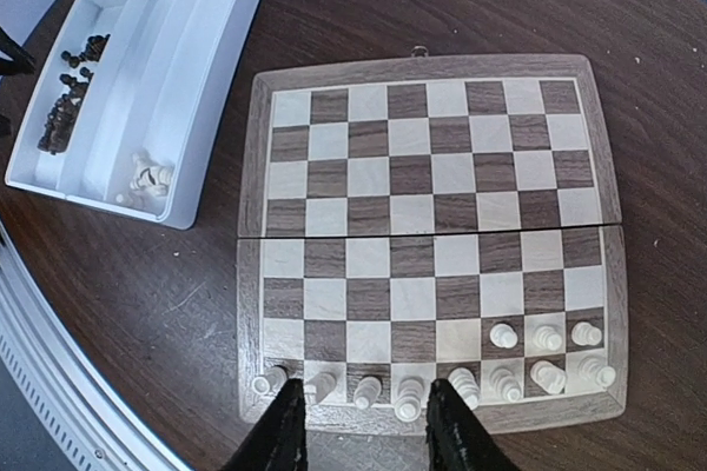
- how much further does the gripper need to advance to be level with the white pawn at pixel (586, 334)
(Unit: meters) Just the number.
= 0.103
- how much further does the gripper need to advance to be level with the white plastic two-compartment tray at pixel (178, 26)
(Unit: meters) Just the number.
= 0.353
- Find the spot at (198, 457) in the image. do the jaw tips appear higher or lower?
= higher
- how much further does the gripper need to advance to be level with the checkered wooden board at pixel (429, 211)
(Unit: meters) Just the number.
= 0.184
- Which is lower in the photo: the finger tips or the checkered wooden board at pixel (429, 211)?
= the finger tips
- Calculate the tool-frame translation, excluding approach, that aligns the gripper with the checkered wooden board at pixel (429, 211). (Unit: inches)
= right: 1.8; down: 1.6
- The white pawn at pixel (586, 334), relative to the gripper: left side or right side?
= right
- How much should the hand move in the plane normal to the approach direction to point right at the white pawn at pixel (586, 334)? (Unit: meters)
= right: 0.147; down: 0.093
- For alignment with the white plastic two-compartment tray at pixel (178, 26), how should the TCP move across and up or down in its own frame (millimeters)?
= left: 199; up: 92
